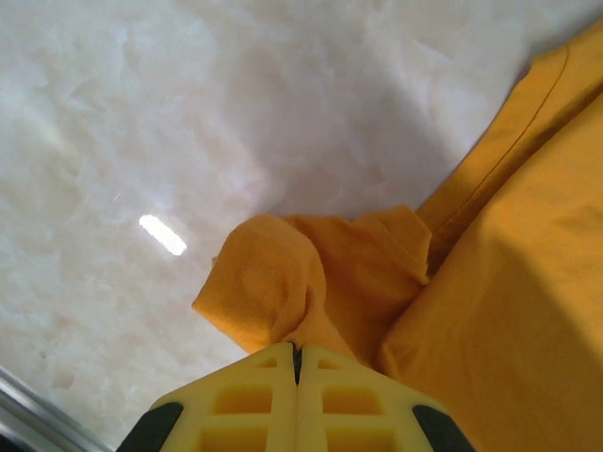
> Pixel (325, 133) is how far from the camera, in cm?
Around 19.9cm
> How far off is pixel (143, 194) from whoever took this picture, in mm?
Around 213mm
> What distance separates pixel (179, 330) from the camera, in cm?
Around 23.9cm
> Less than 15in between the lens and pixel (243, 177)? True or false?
True
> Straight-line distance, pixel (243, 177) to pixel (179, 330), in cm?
Around 11.0cm
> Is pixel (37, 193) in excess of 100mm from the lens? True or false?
True
